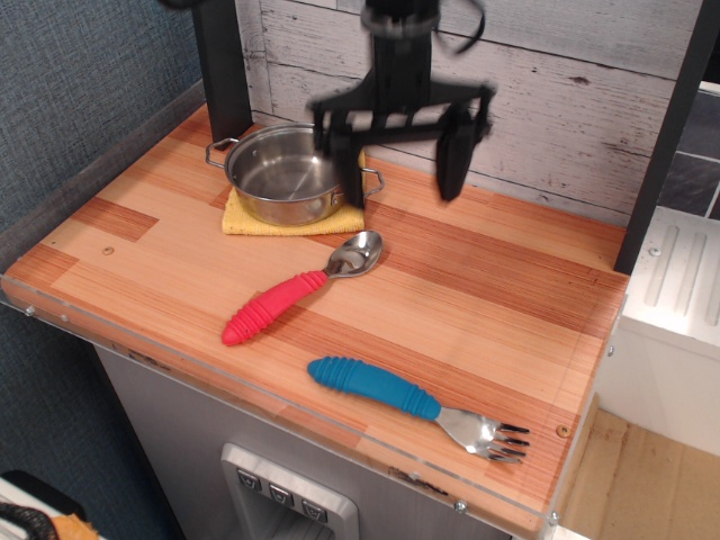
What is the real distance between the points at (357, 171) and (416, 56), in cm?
7.3
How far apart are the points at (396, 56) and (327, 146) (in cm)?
6.6
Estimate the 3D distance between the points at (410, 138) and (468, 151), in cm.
3.4
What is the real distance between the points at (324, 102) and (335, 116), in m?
0.014
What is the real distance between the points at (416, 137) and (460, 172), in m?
0.034
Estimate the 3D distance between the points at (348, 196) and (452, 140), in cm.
6.8
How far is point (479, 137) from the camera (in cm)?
39.4
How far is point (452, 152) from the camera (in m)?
0.387
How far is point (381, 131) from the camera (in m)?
0.388
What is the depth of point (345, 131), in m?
0.379
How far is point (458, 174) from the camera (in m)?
0.400
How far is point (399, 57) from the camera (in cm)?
34.7
